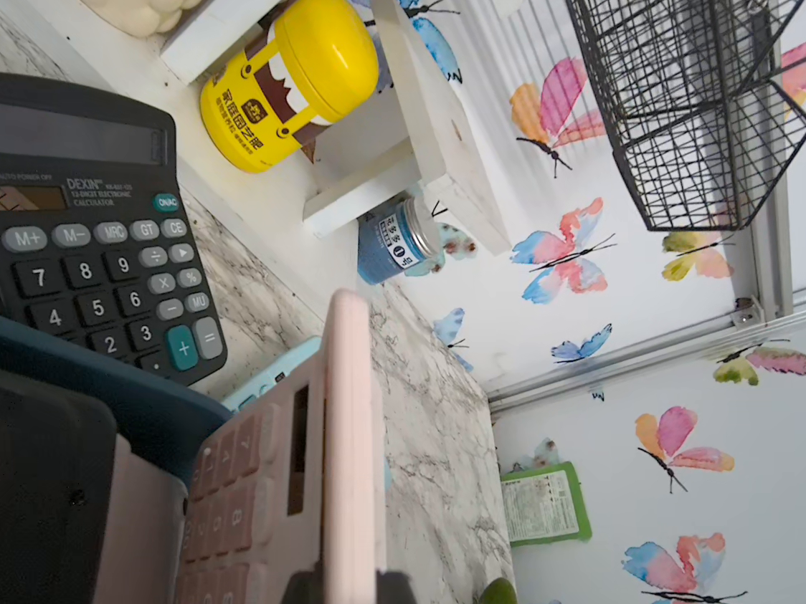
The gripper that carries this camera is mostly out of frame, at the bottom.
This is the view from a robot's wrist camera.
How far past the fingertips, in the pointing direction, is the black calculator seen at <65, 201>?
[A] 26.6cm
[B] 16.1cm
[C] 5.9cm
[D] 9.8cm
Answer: B
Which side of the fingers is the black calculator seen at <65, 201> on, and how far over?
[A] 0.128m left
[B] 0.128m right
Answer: A
